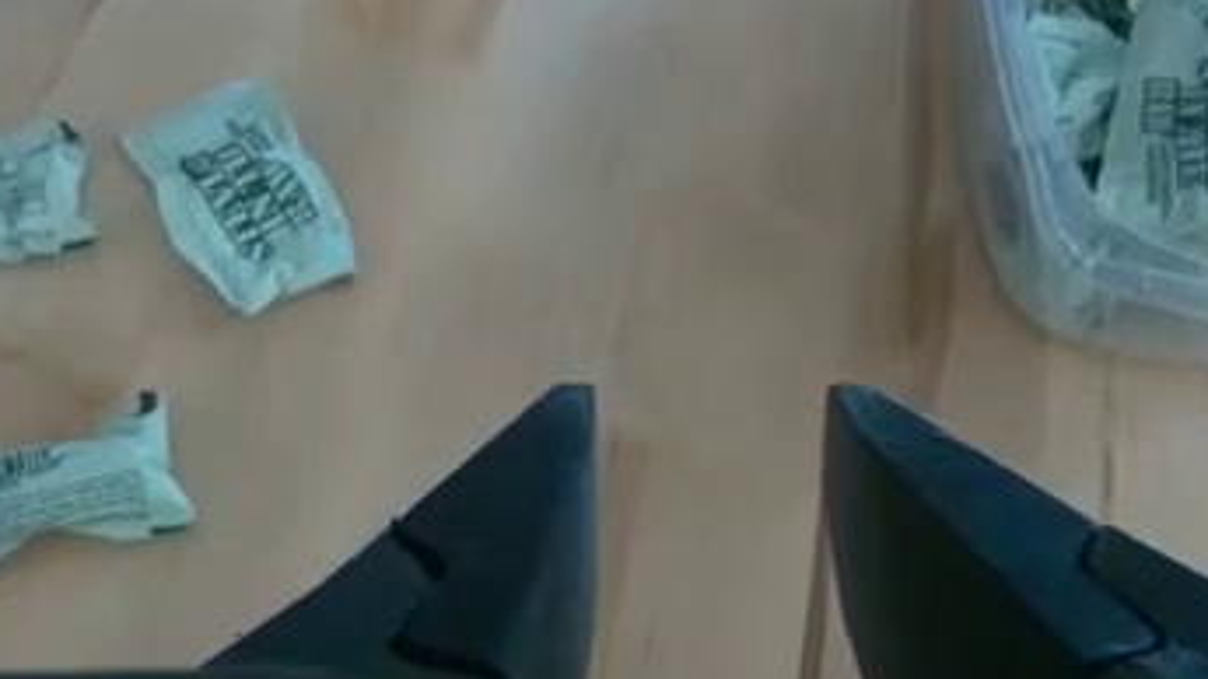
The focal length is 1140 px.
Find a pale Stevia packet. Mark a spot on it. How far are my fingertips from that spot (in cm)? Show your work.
Where the fingertips would meet: pixel (735, 451), depth: about 10.9 cm
Pale Stevia packet: pixel (250, 204), depth: about 22.7 cm
Ahead = object depth - fingertip depth = 22.7 - 10.9 = 11.8 cm
Right of the fingertips: about -8.5 cm
Down from the fingertips: about -2.9 cm
Distance = sqrt(ahead^2 + right^2 + down^2) = sqrt(11.8^2 + (-8.5)^2 + (-2.9)^2) = 14.8 cm
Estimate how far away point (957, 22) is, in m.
0.28
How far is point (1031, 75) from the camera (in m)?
0.21
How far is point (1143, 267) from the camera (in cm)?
19.7
